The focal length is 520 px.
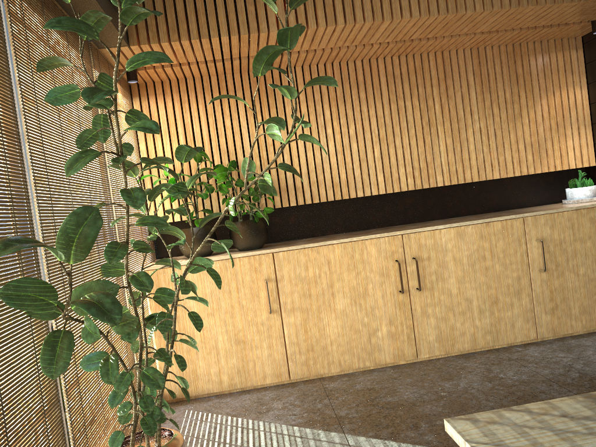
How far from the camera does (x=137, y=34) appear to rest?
416 centimetres

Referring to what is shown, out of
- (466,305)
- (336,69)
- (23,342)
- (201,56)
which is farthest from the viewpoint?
(336,69)

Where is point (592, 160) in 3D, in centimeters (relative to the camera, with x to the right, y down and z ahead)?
(326, -69, 571)

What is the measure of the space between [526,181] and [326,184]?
2328mm

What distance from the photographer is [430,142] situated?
5.52 meters

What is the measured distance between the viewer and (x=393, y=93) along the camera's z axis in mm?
5467

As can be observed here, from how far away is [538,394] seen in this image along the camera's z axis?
387cm

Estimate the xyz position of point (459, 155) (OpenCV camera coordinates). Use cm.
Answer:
(174, -73, 556)

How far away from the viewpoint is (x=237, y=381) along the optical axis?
4759mm

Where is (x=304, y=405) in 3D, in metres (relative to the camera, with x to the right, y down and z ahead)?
(0.05, 1.50, 4.26)

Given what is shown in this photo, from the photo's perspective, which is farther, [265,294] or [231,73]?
[231,73]

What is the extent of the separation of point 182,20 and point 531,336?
4312 mm

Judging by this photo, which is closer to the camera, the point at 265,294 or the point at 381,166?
the point at 265,294

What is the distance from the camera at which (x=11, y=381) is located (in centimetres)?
199

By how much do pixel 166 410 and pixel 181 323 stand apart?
1798 millimetres

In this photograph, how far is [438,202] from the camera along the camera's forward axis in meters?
5.75

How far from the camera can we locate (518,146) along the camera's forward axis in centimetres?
564

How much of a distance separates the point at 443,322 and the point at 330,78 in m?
3.02

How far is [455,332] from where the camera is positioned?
4963 mm

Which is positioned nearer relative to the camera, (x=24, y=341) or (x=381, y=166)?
(x=24, y=341)

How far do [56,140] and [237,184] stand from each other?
7.03 feet

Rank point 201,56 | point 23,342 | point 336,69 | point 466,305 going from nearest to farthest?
point 23,342 → point 201,56 → point 466,305 → point 336,69

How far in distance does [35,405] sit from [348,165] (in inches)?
154
